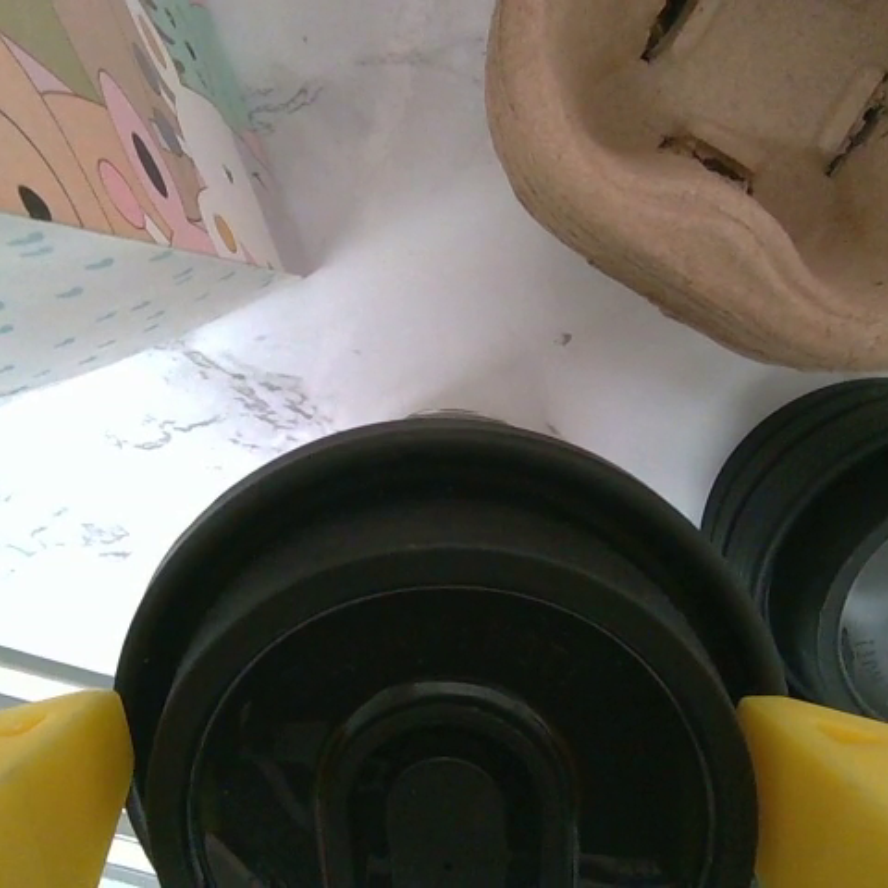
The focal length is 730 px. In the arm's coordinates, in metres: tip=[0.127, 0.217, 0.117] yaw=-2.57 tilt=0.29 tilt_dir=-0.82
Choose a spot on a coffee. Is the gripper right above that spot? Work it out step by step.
Coffee: pixel (444, 740)
Where the gripper would land: (428, 726)
Offset right in the image ≈ 0.003 m
Offset up in the image ≈ 0.007 m
Image right, in the arm's axes = (cos(yaw), sin(yaw)) = (cos(-2.57), sin(-2.57)) = (-0.841, -0.541)
Image up, in the arm's axes = (-sin(yaw), cos(yaw)) = (0.541, -0.841)
Move = offset right × image right + offset up × image up = 0.003 × (-0.841, -0.541) + 0.007 × (0.541, -0.841) = (0.001, -0.008) m
Target = tip + move = (0.127, 0.217) + (0.001, -0.008) = (0.128, 0.209) m
Distance to move = √(0.001² + (-0.008)²) = 0.008 m
Lined up (within 0.02 m)? 0.008 < 0.02, so yes
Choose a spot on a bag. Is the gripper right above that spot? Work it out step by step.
Bag: pixel (0, 278)
Where the gripper would land: (428, 726)
Offset right in the image ≈ -0.044 m
Offset up in the image ≈ 0.056 m
Image right, in the arm's axes = (cos(yaw), sin(yaw)) = (cos(-2.57), sin(-2.57)) = (-0.841, -0.541)
Image up, in the arm's axes = (-sin(yaw), cos(yaw)) = (0.541, -0.841)
Move = offset right × image right + offset up × image up = -0.044 × (-0.841, -0.541) + 0.056 × (0.541, -0.841) = (0.067, -0.023) m
Target = tip + move = (0.127, 0.217) + (0.067, -0.023) = (0.194, 0.194) m
Distance to move = √(0.067² + (-0.023)²) = 0.071 m
Lined up (within 0.02 m)? 0.071 ≥ 0.02, so no
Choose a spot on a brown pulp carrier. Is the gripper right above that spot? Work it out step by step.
Brown pulp carrier: pixel (759, 167)
Where the gripper would land: (428, 726)
Offset right in the image ≈ 0.061 m
Offset up in the image ≈ 0.082 m
Image right, in the arm's axes = (cos(yaw), sin(yaw)) = (cos(-2.57), sin(-2.57)) = (-0.841, -0.541)
Image up, in the arm's axes = (-sin(yaw), cos(yaw)) = (0.541, -0.841)
Move = offset right × image right + offset up × image up = 0.061 × (-0.841, -0.541) + 0.082 × (0.541, -0.841) = (-0.007, -0.102) m
Target = tip + move = (0.127, 0.217) + (-0.007, -0.102) = (0.120, 0.115) m
Distance to move = √((-0.007)² + (-0.102)²) = 0.102 m
Lined up (within 0.02 m)? 0.102 ≥ 0.02, so no
